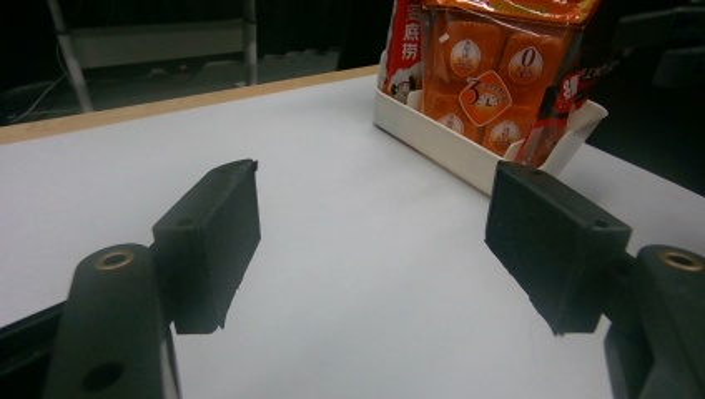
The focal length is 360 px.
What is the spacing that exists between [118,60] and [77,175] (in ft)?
4.90

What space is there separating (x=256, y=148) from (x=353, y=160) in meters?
0.11

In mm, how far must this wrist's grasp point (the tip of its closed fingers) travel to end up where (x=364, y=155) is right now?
312

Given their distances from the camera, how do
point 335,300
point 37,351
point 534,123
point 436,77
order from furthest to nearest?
1. point 436,77
2. point 534,123
3. point 335,300
4. point 37,351

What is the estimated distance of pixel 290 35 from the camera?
7.956ft

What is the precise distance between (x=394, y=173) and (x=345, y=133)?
0.10m

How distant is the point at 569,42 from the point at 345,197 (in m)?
0.29

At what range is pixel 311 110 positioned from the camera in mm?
486

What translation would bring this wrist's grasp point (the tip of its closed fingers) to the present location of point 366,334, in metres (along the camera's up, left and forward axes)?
(-0.094, -0.005, 0.131)

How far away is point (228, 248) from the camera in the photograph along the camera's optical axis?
83mm

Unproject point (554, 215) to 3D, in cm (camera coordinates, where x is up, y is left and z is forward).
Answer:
(-0.3, -4.6, 8.2)

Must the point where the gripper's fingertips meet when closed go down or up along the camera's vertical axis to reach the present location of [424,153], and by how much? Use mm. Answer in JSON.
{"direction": "up", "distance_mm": 49}

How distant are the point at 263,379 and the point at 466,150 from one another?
0.28 m

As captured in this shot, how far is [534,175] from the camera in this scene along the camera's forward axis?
0.320ft

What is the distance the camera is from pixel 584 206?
8.1 centimetres

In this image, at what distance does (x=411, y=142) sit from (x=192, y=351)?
12.50 inches

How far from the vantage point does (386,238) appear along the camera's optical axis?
1.028 feet

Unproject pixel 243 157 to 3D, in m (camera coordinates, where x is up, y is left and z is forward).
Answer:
(0.045, 0.114, 0.377)

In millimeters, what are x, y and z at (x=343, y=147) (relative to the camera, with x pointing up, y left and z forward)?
(62, 11, 423)

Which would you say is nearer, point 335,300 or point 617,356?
point 617,356

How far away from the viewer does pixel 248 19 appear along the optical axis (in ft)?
5.53

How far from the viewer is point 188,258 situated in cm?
7.1

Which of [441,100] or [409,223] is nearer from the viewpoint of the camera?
[409,223]

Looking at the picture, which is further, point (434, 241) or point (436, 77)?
point (436, 77)

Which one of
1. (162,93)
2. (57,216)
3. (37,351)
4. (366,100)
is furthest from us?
(162,93)

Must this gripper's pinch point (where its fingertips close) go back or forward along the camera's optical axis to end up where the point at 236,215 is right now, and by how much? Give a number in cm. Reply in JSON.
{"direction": "back", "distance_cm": 1.9}

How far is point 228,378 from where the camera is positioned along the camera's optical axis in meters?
0.20
